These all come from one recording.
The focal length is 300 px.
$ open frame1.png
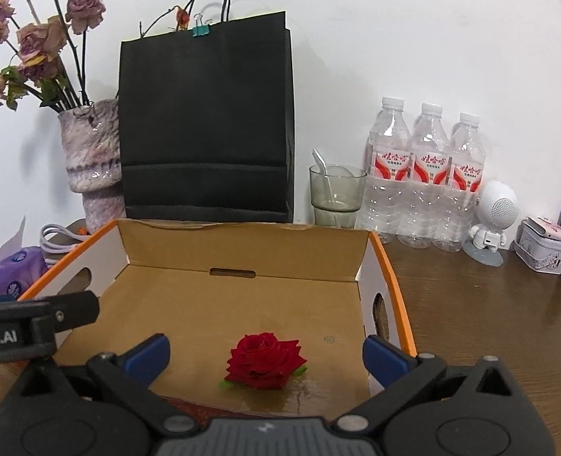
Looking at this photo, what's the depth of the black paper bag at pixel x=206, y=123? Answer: Maybe 37.1 cm.
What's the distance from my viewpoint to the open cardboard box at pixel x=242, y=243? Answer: 35.7 cm, roughly.
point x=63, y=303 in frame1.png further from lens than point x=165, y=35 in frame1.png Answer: no
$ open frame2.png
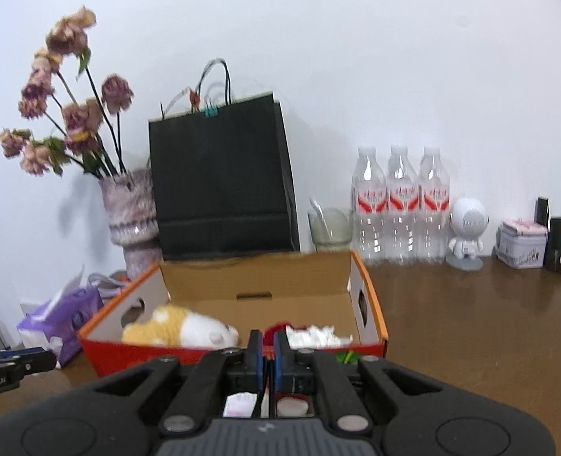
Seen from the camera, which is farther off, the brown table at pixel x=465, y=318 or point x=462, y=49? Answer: Probably point x=462, y=49.
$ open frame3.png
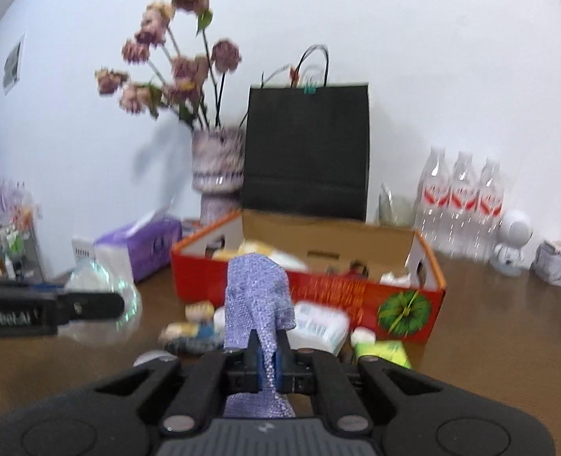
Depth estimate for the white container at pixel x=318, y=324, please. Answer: Approximately 26.8 cm.
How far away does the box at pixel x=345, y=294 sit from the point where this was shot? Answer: Roughly 30.5 cm from the viewpoint.
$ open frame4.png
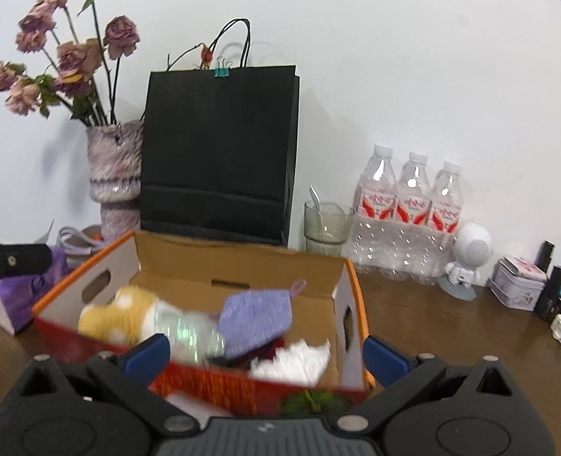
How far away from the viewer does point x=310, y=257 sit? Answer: 41.0 cm.
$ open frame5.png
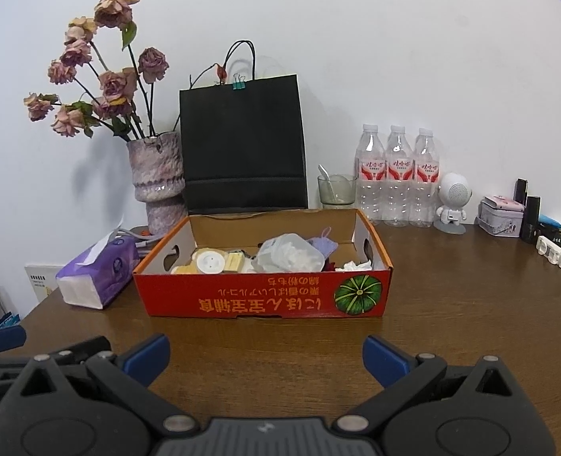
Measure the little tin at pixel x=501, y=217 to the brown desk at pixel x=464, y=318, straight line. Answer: About 39.4 cm apart.
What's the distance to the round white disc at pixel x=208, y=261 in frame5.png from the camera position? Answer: It's 40.4 cm away.
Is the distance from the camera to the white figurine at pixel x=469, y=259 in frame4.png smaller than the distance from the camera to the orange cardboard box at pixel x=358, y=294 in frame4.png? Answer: no
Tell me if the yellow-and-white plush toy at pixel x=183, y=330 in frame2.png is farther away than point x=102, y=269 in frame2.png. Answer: no
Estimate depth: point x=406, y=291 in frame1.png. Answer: Somewhere near 34.7 cm.
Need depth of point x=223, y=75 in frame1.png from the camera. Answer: It's roughly 34.4 cm from the lens.
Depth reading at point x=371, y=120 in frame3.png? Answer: Around 61.4 cm.
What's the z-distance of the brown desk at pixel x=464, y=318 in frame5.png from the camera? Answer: It's roughly 33.6 cm from the lens.
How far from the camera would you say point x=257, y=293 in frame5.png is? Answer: Roughly 35.3 cm from the viewpoint.
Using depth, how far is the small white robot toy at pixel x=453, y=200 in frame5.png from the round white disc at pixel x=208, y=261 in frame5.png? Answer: Approximately 54.2 cm.
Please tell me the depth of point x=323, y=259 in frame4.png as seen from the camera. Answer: Somewhere near 40.9 cm.
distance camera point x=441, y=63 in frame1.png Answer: Around 37.4 cm.
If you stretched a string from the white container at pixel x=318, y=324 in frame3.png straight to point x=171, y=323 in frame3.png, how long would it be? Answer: They're about 18.2 cm apart.
